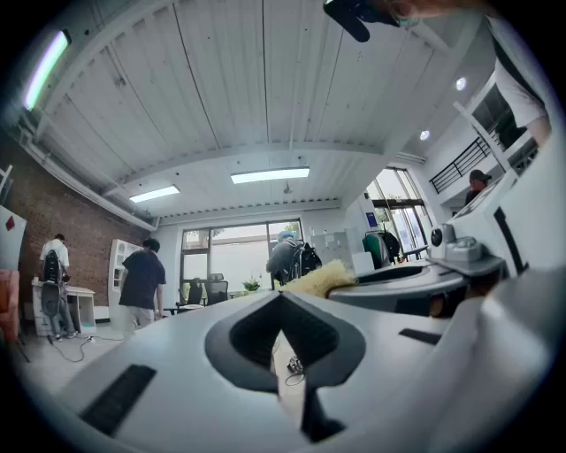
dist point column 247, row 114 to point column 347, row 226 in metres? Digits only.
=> 3.45
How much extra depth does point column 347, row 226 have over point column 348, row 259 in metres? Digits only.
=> 0.76
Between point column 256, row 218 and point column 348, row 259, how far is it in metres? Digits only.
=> 2.52
